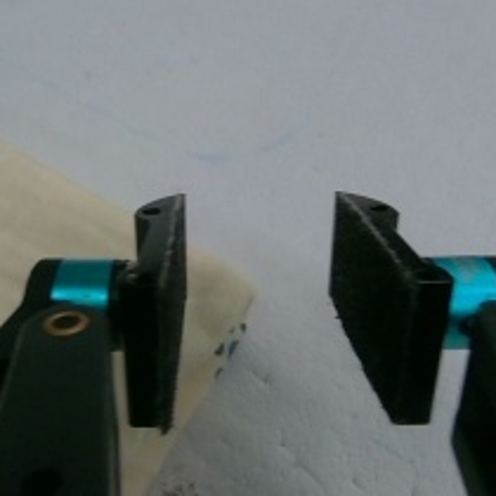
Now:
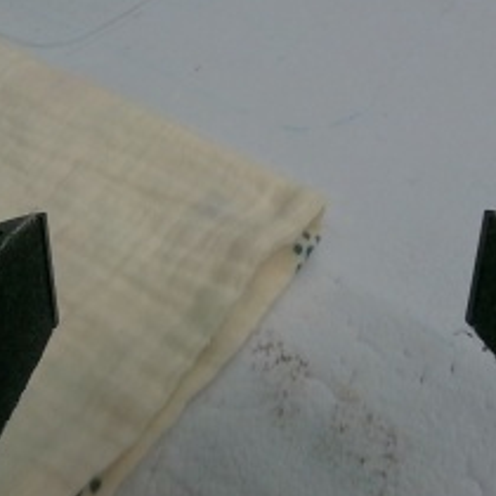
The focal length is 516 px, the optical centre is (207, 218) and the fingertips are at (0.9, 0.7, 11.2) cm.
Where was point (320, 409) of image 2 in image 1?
out of view
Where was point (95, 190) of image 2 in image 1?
out of view
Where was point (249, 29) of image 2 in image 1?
[154, 22]
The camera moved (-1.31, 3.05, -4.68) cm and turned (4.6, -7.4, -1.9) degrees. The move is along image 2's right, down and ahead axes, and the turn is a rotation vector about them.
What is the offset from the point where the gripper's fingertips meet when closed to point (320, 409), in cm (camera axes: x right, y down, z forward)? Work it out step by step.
In image 1: out of view, so can't triangulate
Depth ~ 14.2 cm
Right of the camera = (x - centre x) * depth / focal length = (320 - 207) * 14.2 / 516 = 3.1 cm
Down from the camera = (y - centre y) * depth / focal length = (409 - 218) * 14.2 / 516 = 5.3 cm
Offset = (right, down, depth) - fingertips = (3.1, 5.3, 14.2) - (0.9, 0.7, 11.2) = (2.2, 4.6, 3.0) cm
If I closed now, would that point be between the fingertips? no
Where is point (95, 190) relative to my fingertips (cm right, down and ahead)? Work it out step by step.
In image 1: out of view, so can't triangulate
Depth ~ 19.1 cm
Right of the camera = (x - centre x) * depth / focal length = (95 - 207) * 19.1 / 516 = -4.1 cm
Down from the camera = (y - centre y) * depth / focal length = (190 - 218) * 19.1 / 516 = -1.0 cm
Offset = (right, down, depth) - fingertips = (-4.1, -1.0, 19.1) - (0.9, 0.7, 11.2) = (-5.0, -1.7, 7.9) cm
If I closed now, would that point be between the fingertips? no
